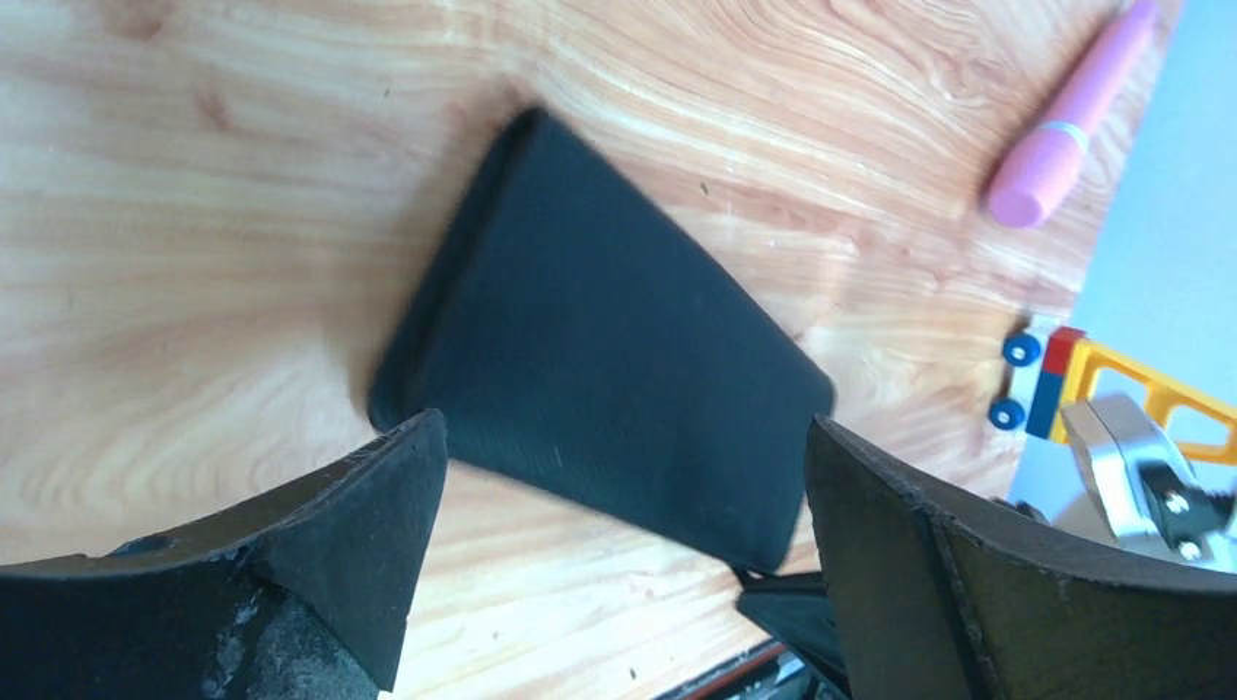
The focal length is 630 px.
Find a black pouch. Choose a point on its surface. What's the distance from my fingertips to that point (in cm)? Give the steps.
Where the fingertips would meet: at (623, 430), depth ≈ 14.9 cm
Black pouch: at (629, 393), depth ≈ 24.1 cm
Forward = object depth − fingertip depth = 24.1 − 14.9 = 9.2 cm
Right of the fingertips ≈ 0.1 cm
Down from the fingertips ≈ -0.3 cm
Total distance = √(forward² + right² + down²) = √(9.2² + 0.1² + (-0.3)²) = 9.2 cm
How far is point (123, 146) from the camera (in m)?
0.13
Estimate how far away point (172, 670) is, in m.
0.06
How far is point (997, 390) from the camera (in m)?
0.57
